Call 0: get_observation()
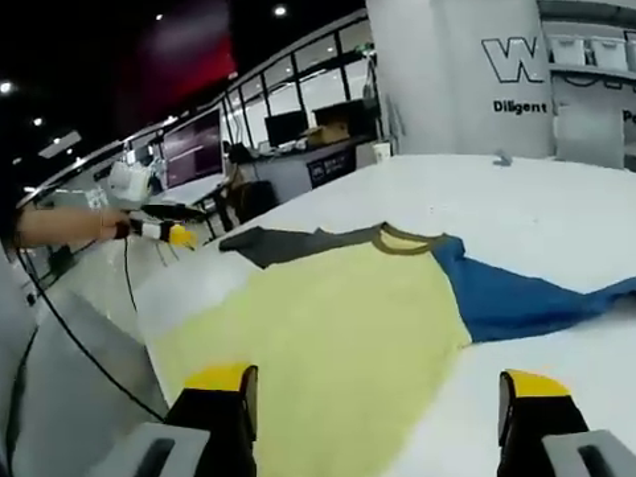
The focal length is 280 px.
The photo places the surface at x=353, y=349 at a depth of twenty-eight centimetres.
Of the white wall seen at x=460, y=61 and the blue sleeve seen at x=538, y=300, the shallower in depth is the blue sleeve.
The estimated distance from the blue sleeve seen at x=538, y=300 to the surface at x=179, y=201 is eighty-eight centimetres.
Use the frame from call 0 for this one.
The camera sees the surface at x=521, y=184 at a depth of fifty-seven centimetres.
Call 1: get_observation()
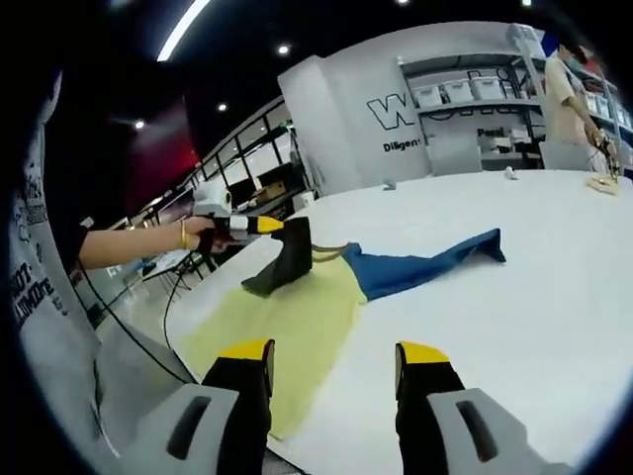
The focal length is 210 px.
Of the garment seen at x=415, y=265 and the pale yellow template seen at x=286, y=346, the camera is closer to the pale yellow template.
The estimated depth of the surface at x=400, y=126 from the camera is two hundred twenty-five centimetres.
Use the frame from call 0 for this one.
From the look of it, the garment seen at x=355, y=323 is thirty-one centimetres from the camera.
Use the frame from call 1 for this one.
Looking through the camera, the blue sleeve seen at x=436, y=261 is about thirty-two centimetres away.
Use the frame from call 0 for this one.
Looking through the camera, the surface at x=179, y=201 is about seventy-eight centimetres away.
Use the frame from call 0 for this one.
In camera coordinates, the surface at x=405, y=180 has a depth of eighty-one centimetres.
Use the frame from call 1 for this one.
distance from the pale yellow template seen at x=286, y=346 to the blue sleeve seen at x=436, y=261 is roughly twenty-eight centimetres
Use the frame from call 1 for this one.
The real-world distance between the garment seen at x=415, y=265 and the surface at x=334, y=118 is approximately two hundred sixty-six centimetres.
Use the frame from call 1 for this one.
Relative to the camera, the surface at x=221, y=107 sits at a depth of two hundred seventy-six centimetres.
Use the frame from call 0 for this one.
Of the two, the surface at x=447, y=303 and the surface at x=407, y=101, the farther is the surface at x=407, y=101.
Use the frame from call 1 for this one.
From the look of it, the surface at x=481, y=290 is twenty-five centimetres from the camera.
